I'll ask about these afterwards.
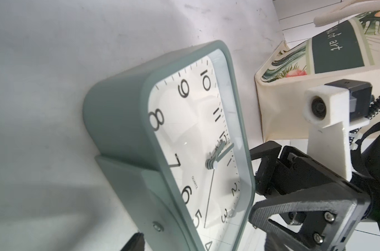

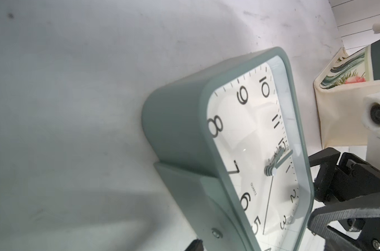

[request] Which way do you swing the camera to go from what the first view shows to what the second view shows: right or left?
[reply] left
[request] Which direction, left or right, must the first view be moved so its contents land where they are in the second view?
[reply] right
